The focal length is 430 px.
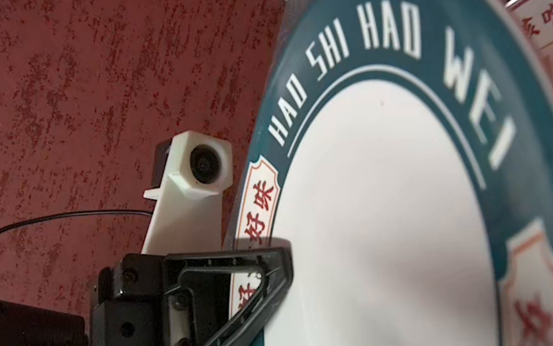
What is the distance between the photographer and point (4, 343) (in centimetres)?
24.1

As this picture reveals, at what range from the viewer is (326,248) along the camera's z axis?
6.04 inches

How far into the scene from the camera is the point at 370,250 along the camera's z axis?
12.7 cm

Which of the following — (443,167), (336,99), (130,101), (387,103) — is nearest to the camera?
(443,167)

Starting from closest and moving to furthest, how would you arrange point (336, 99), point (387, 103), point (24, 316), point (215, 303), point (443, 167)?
1. point (443, 167)
2. point (387, 103)
3. point (336, 99)
4. point (215, 303)
5. point (24, 316)

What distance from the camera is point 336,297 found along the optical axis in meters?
0.14

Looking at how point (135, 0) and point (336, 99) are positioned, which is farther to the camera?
point (135, 0)

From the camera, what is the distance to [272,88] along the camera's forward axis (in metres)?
0.18

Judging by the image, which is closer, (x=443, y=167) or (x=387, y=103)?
(x=443, y=167)

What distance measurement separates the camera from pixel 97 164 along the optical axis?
2.153 ft

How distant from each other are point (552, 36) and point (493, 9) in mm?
254

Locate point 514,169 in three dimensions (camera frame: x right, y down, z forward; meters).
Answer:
(0.037, 0.000, 0.065)

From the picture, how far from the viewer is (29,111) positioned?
2.029ft

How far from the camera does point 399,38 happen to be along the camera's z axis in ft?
0.34

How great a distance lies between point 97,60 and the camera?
25.81 inches

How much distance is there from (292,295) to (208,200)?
10.4cm

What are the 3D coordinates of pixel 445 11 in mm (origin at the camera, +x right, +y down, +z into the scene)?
(33, -28, 83)

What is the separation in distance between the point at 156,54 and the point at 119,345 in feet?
1.83

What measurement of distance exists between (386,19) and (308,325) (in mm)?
104

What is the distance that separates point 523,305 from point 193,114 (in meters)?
0.69

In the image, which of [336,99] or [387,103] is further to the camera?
[336,99]

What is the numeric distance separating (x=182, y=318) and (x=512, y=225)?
6.77 inches

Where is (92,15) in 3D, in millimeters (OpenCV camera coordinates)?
(-257, -206, 652)
